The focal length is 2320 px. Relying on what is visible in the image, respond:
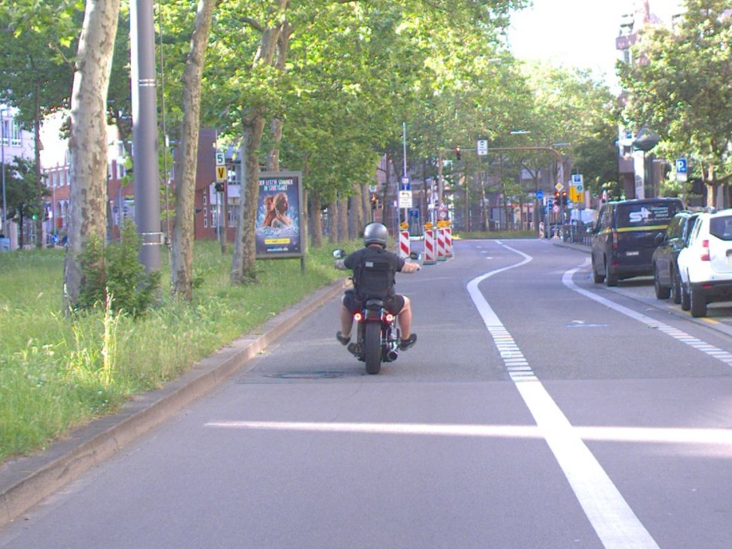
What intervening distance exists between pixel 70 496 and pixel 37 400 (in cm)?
187

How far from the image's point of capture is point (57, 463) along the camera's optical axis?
550 inches

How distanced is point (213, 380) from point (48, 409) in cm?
706

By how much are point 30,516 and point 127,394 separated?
5490 mm

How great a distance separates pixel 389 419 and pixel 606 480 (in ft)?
16.7

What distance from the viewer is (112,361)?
19560 mm

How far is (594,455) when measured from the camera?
15840mm

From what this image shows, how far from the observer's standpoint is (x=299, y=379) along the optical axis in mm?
24422

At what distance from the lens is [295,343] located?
103 feet

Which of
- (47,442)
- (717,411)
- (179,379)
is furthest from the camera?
(179,379)

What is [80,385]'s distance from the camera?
54.9 feet

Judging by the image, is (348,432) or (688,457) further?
(348,432)

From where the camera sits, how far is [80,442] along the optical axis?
15199 millimetres

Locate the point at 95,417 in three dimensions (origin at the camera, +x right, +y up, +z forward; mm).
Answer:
(-1907, -999, 16491)

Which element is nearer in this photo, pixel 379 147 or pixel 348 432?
pixel 348 432

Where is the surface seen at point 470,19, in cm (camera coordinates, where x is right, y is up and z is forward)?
(266, 641, 5873)

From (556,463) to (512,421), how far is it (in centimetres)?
342

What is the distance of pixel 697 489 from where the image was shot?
13.8m

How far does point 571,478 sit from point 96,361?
5698 mm

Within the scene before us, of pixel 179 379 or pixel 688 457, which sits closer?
pixel 688 457

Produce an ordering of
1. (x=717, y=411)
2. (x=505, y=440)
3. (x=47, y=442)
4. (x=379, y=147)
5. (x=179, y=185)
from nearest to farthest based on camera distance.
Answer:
1. (x=47, y=442)
2. (x=505, y=440)
3. (x=717, y=411)
4. (x=179, y=185)
5. (x=379, y=147)

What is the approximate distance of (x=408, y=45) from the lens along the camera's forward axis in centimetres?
6642

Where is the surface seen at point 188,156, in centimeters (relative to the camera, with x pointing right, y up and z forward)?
(-276, 183, 3619)
